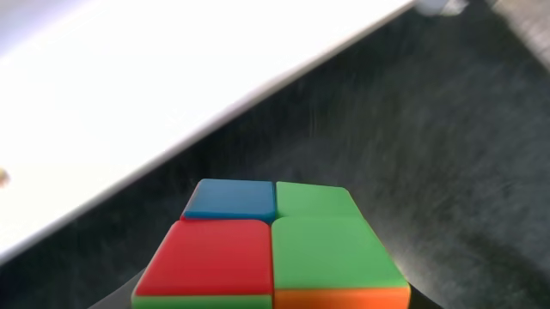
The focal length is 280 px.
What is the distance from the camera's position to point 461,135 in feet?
0.926

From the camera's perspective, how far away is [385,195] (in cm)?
28.1

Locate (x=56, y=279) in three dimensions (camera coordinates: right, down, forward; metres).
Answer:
(-0.232, 0.131, 0.298)

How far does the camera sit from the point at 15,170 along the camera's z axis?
9.02 inches

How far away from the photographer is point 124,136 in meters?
0.225

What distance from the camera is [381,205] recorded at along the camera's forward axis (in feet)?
0.919

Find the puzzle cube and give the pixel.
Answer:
(271, 250)

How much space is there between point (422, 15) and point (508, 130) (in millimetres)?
149

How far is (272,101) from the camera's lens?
30.5 cm

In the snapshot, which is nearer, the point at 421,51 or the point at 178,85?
the point at 178,85

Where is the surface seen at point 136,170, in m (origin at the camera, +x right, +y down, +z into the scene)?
(-0.108, 0.010, 0.222)

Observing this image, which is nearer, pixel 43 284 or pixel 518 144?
pixel 518 144

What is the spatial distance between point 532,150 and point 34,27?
480 mm

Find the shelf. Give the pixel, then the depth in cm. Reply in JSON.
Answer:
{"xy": [130, 103], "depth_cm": 23.0}

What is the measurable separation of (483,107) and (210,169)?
28.9 centimetres

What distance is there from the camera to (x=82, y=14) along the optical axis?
0.248 meters

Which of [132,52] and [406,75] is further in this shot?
[406,75]

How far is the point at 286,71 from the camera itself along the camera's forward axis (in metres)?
0.223

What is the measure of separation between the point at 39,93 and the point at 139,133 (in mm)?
100
